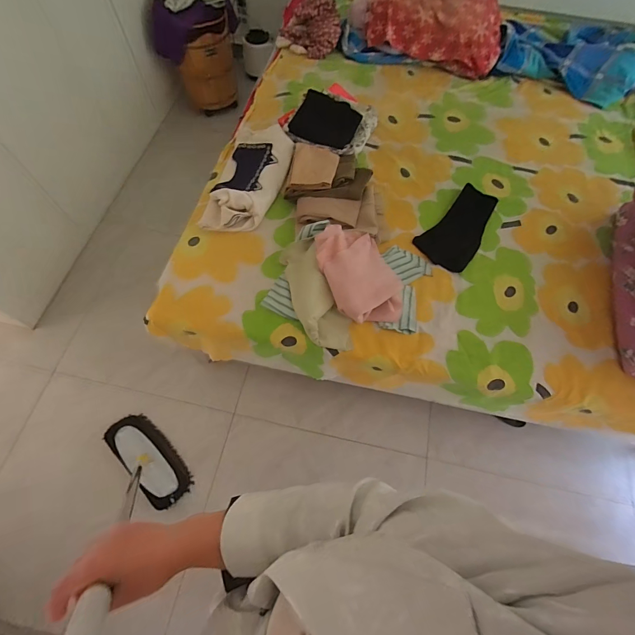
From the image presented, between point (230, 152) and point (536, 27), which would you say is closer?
point (230, 152)

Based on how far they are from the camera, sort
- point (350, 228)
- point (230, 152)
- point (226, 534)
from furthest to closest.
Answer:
point (230, 152)
point (350, 228)
point (226, 534)

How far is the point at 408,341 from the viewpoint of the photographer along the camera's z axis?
3.361ft

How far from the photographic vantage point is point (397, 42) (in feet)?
5.211

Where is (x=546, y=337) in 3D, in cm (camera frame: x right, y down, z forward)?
(68.8, 6.0, 103.7)

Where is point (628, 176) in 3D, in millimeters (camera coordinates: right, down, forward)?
(1314, -595, 1455)

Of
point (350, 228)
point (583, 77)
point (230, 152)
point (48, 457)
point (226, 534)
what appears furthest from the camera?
point (583, 77)

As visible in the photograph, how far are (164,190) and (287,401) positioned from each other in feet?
4.909

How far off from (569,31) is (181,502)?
2708 mm

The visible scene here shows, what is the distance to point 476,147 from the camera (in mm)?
1503

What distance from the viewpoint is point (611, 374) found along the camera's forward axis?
3.344 feet

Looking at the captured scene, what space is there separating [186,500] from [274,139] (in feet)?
4.639

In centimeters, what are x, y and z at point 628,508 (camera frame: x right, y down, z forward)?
(123.1, 75.6, 136.6)

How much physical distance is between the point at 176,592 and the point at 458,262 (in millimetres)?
1546

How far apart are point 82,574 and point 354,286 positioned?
33.18 inches

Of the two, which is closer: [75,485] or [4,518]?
[4,518]

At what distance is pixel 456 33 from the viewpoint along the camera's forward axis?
1.528 meters

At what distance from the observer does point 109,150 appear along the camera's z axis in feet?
6.136

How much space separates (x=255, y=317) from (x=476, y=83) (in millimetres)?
1573

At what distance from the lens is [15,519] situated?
138.3 centimetres

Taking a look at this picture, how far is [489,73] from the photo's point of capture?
5.340 feet

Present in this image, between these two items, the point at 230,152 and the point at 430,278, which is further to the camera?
the point at 230,152

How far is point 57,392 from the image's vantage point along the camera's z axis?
59.77 inches
